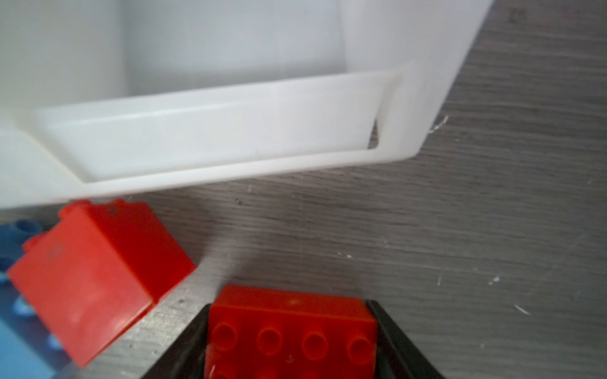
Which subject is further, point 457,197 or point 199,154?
point 457,197

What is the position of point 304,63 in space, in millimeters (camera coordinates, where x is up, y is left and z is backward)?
(54, -6, -97)

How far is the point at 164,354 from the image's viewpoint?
62 millimetres

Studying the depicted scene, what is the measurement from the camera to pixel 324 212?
9.9cm

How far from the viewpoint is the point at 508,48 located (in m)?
0.100

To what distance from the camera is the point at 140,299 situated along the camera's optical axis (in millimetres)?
68

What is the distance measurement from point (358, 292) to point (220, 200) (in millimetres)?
76

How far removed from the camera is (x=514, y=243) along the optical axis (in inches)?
3.88

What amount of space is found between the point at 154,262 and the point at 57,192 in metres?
0.035

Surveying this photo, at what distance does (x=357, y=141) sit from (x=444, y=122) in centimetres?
6.5

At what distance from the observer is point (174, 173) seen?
65 mm

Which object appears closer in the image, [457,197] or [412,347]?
[412,347]

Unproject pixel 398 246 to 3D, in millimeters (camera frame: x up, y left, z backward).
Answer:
(-24, -50, -99)

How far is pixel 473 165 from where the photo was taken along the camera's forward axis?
0.100 m

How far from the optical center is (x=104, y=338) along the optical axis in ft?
0.224

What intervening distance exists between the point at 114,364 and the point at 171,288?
61 millimetres
